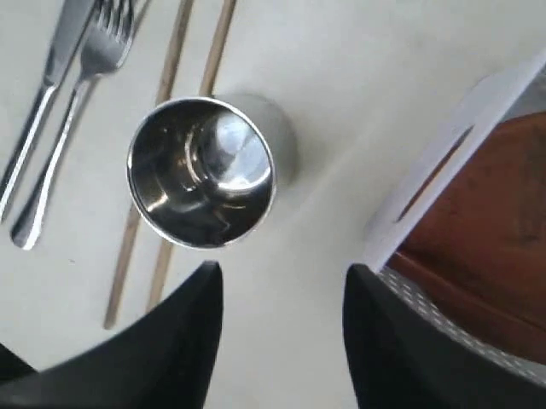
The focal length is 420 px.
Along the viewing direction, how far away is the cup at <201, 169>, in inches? Looks like 10.1 in.
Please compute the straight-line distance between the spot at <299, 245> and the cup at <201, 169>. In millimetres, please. Estimated: 77 mm.
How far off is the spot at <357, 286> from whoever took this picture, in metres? Roughly 0.103 m from the viewpoint.
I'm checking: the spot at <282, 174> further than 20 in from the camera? No
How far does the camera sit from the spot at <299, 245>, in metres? Approximately 0.261 m.
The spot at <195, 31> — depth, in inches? The depth is 9.6 in.
